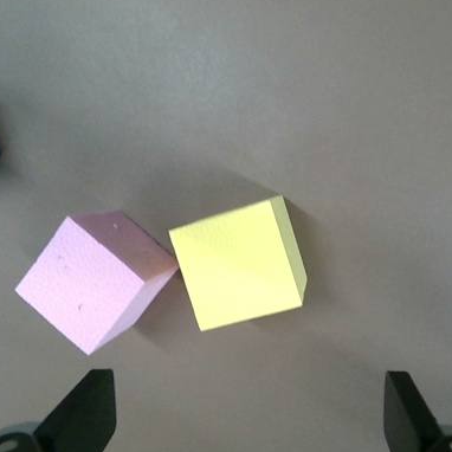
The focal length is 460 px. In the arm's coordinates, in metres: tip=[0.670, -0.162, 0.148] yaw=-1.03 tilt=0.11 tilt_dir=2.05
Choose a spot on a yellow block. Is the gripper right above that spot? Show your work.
Yellow block: pixel (239, 257)
Where the gripper would land: (287, 296)
Error right in the image ~ -0.020 m
Error up in the image ~ 0.037 m
Image right, in the arm's axes = (cos(yaw), sin(yaw)) = (cos(-1.03), sin(-1.03)) = (0.515, -0.857)
Image up, in the arm's axes = (-sin(yaw), cos(yaw)) = (0.857, 0.515)
Move = error right * image right + error up * image up = -0.020 * (0.515, -0.857) + 0.037 * (0.857, 0.515) = (0.021, 0.036) m
Target = tip + move = (0.670, -0.162) + (0.021, 0.036) = (0.691, -0.126) m
Length of the move = sqrt(0.021**2 + 0.036**2) = 0.042 m
Lined up (within 0.02 m)? 0.042 >= 0.02, so no
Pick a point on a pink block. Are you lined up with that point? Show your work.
Pink block: pixel (99, 272)
Where the gripper would land: (287, 296)
Error right in the image ~ -0.103 m
Error up in the image ~ 0.027 m
Image right, in the arm's axes = (cos(yaw), sin(yaw)) = (cos(-1.03), sin(-1.03)) = (0.515, -0.857)
Image up, in the arm's axes = (-sin(yaw), cos(yaw)) = (0.857, 0.515)
Move = error right * image right + error up * image up = -0.103 * (0.515, -0.857) + 0.027 * (0.857, 0.515) = (-0.030, 0.102) m
Target = tip + move = (0.670, -0.162) + (-0.030, 0.102) = (0.640, -0.060) m
Length of the move = sqrt((-0.030)**2 + 0.102**2) = 0.106 m
Lined up (within 0.02 m)? 0.106 >= 0.02, so no
